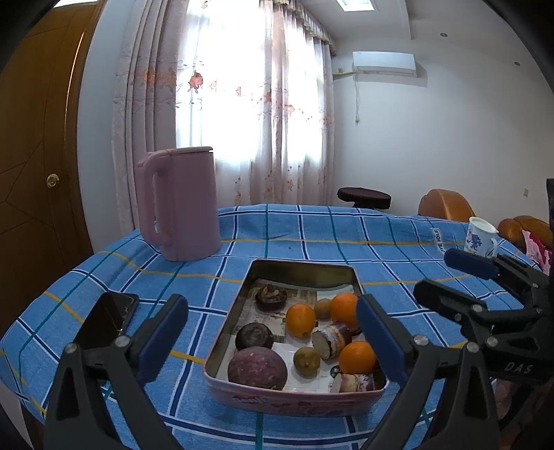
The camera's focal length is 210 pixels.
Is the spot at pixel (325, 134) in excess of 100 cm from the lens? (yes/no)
Yes
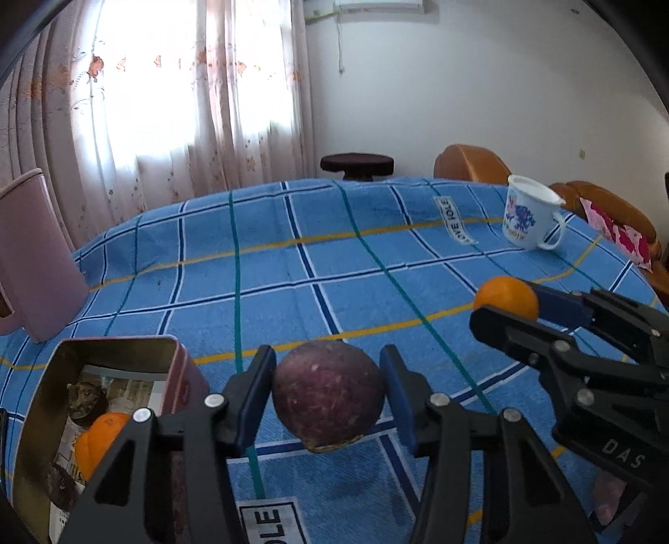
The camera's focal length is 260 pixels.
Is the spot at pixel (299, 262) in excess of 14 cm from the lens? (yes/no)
Yes
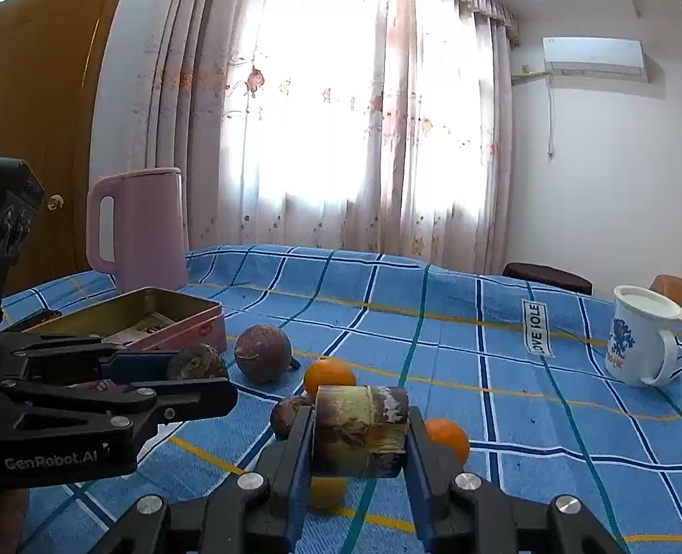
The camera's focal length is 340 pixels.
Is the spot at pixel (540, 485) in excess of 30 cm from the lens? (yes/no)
No
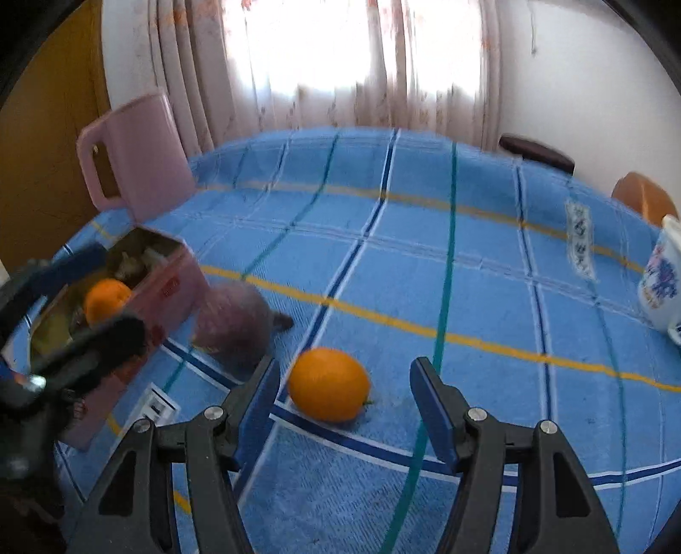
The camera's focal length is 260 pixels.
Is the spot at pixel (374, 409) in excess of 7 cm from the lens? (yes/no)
Yes
